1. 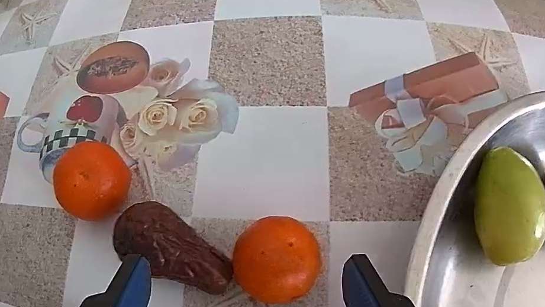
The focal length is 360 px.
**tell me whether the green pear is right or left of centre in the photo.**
Right.

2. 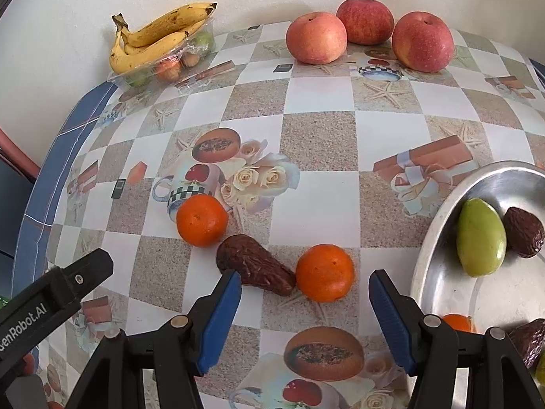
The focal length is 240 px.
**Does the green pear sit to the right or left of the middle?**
Right.

